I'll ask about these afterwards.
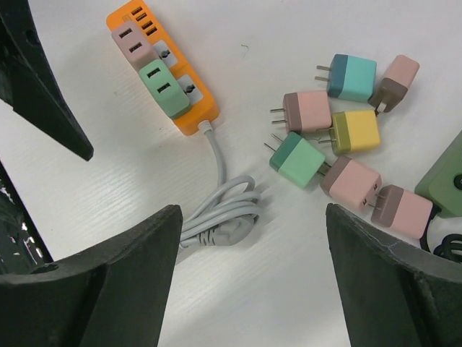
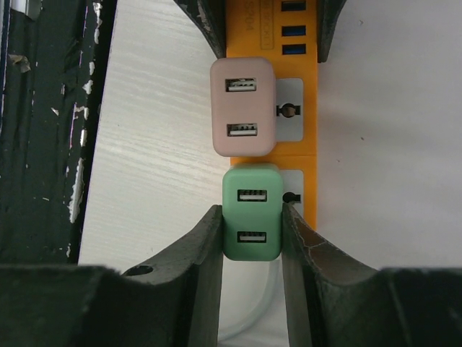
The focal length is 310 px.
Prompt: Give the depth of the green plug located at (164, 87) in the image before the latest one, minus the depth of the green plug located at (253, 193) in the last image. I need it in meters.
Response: 0.151 m

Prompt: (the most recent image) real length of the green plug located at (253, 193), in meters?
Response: 0.040 m

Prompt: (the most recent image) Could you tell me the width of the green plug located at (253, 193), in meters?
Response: 0.024 m

